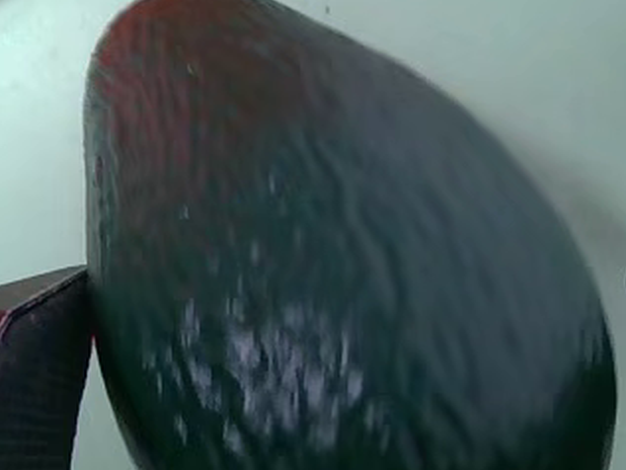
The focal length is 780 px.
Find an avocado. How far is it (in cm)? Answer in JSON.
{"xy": [350, 328], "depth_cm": 7.0}
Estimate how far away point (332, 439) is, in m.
0.068
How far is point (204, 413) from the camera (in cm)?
7.2
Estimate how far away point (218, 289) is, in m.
0.075
